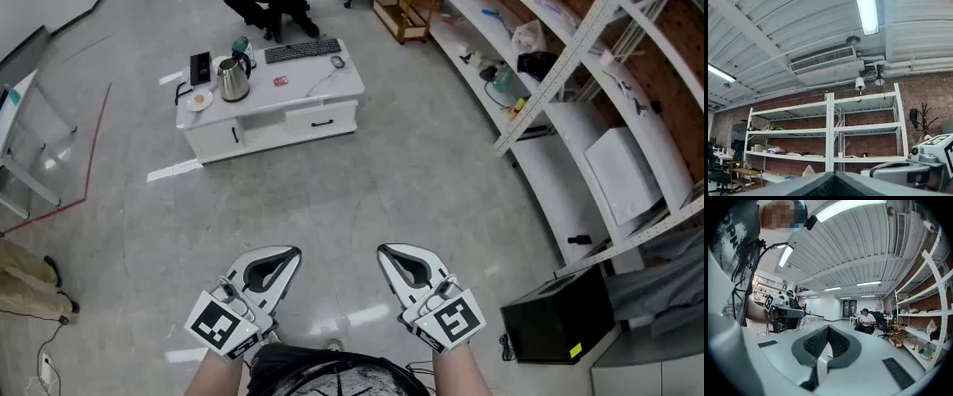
Determine the distance from the surface at (844, 158) to the surface at (854, 111). In meters, please. Leave out the unit.
1.03

What is the distance between the camera and the surface at (857, 144), in meters? Leave out the unit.
2.11

does the surface at (854, 111) exceed 3 meters in distance from the camera
(yes/no)
No

Estimate how far from the lens the surface at (847, 49) is. In meters, please. Leave out the unit.
1.99

Need the farther of the surface at (867, 40) and the surface at (844, 158) from the camera.
surface at (867, 40)

How far is the surface at (795, 142) from where the picture was taken, in meters? Leave out the unit.
2.61

Checking: how far is the surface at (762, 72) from my camera right now, in meters? Leave out the unit.
2.92

